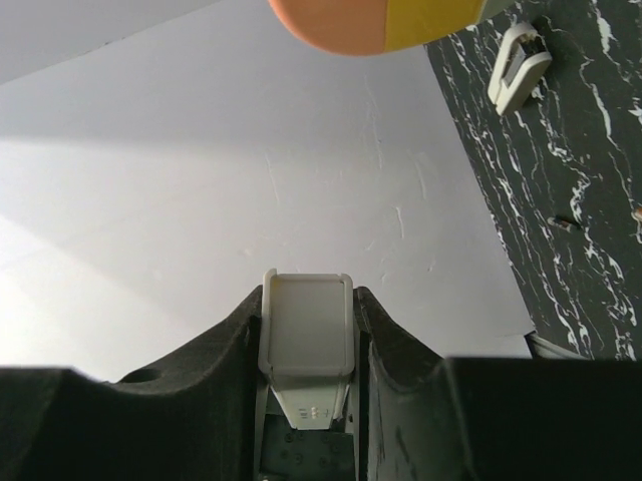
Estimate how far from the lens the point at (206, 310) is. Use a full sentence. The point at (206, 310) appears at a camera distance of 762 mm.
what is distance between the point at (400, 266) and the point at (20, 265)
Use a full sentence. The straight-line distance between the point at (400, 266) and the point at (20, 265) is 664 mm.
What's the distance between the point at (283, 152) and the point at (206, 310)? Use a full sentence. The distance separating the point at (283, 152) and the point at (206, 310) is roughly 305 mm.
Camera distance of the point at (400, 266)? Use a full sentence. The estimated depth of the point at (400, 266) from the camera is 753 mm.
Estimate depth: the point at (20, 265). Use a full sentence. The photo places the point at (20, 265) at a depth of 770 mm.
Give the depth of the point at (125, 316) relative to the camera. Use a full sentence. The distance from the camera to the point at (125, 316) is 766 mm.
